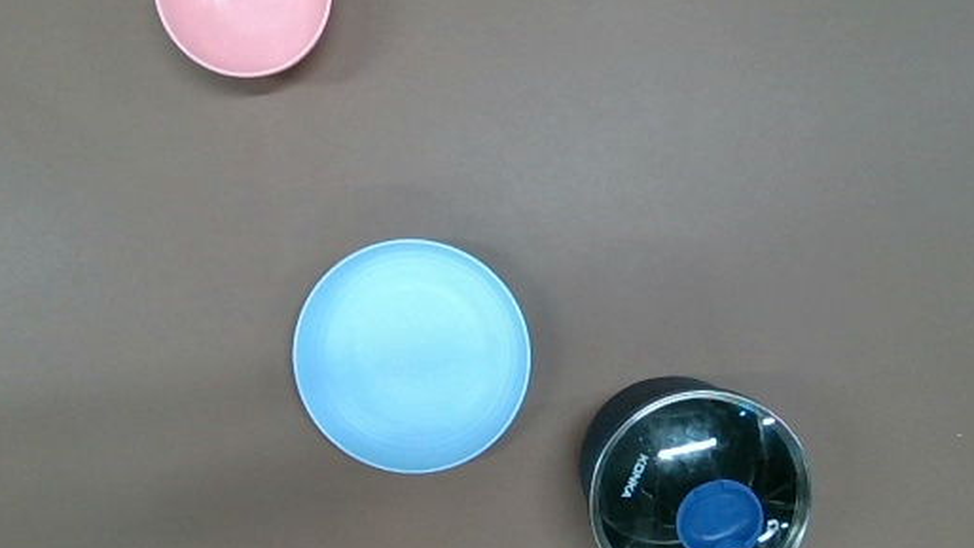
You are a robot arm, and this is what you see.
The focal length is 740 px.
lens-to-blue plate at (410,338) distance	640 mm
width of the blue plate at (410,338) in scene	200 mm
